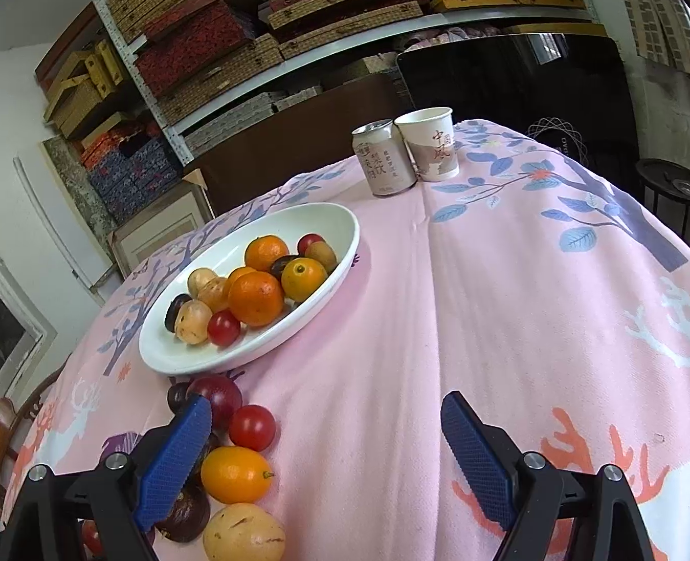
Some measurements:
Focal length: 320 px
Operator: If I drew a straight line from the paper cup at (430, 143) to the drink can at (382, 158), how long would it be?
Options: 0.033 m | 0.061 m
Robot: 0.061 m
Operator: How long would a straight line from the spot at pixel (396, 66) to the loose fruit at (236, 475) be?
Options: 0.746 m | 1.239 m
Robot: 1.239 m
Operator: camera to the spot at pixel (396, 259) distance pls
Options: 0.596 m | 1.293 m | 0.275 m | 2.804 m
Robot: 0.275 m
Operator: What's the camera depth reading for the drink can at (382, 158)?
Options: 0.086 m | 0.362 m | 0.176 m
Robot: 0.362 m
